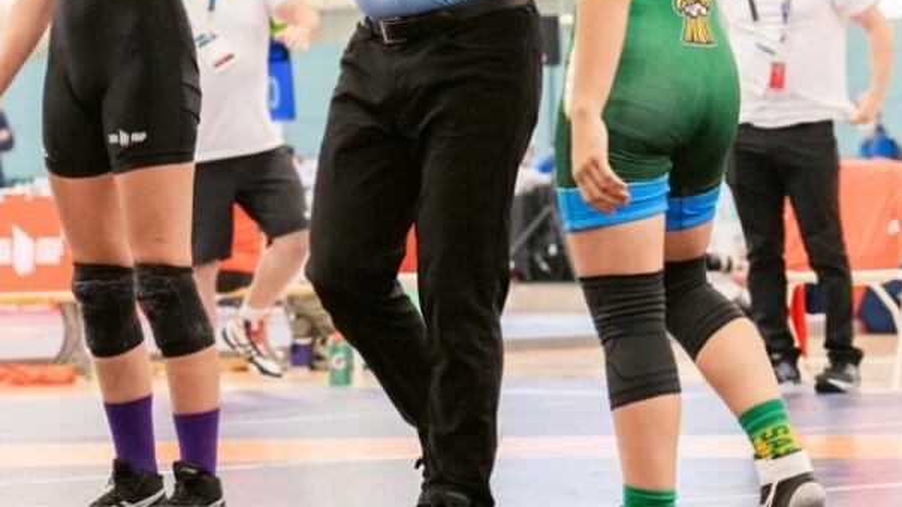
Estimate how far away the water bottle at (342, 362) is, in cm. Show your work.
Opposite edges: (337, 331), (338, 387)
True size ≈ 24.5 cm
Size in the image = √((338 - 337)² + (387 - 331)²) = 56 px
Focal length ≈ 2460 px
Depth = focal length · true size / size in the image = 2460 · 24.5 / 56 = 1076.2 cm
